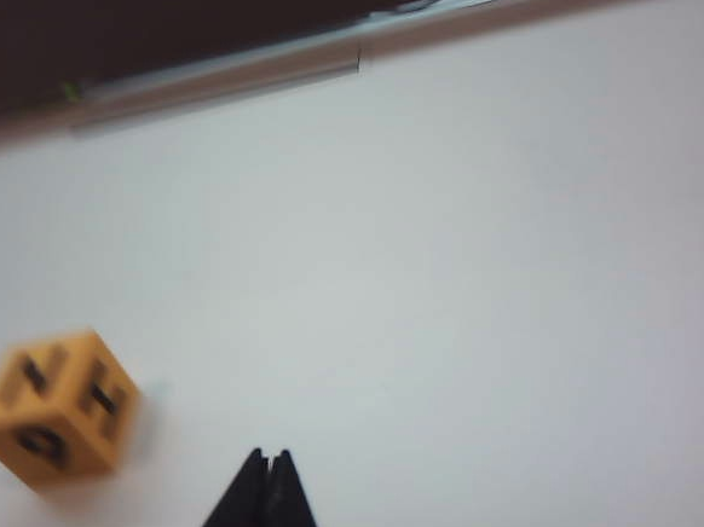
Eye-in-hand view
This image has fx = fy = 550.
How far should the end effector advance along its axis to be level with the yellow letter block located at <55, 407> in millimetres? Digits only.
107
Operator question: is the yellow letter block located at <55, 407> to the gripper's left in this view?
Yes
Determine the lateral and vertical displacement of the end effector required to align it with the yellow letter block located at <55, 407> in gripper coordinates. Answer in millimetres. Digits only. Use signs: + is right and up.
[-110, -99]
